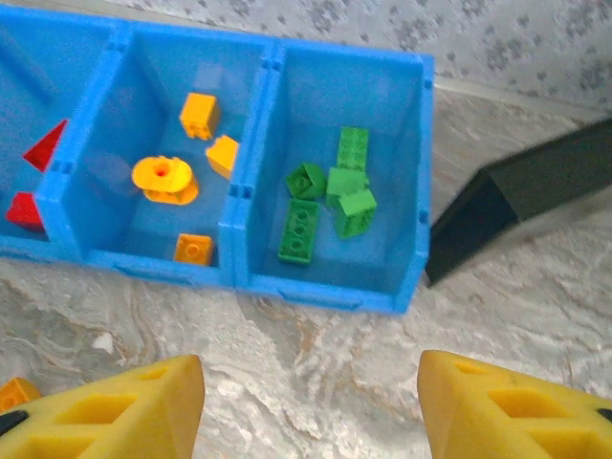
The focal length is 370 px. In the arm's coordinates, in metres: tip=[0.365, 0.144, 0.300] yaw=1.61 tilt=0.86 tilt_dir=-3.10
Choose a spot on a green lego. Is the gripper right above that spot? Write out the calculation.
Green lego: pixel (302, 215)
Where the gripper would land: (310, 390)
Gap right in the image ≈ -0.005 m
Gap up in the image ≈ 0.170 m
Image right, in the arm's axes = (cos(yaw), sin(yaw)) = (cos(1.61), sin(1.61)) = (-0.039, 0.999)
Image up, in the arm's axes = (-sin(yaw), cos(yaw)) = (-0.999, -0.039)
Move = gap right × image right + gap up × image up = -0.005 × (-0.039, 0.999) + 0.170 × (-0.999, -0.039) = (-0.170, -0.012) m
New position = tip + move = (0.365, 0.144) + (-0.170, -0.012) = (0.195, 0.132) m
Length of the move = √((-0.170)² + (-0.012)²) = 0.170 m
Lined up (within 0.02 m)? 0.170 ≥ 0.02, so no
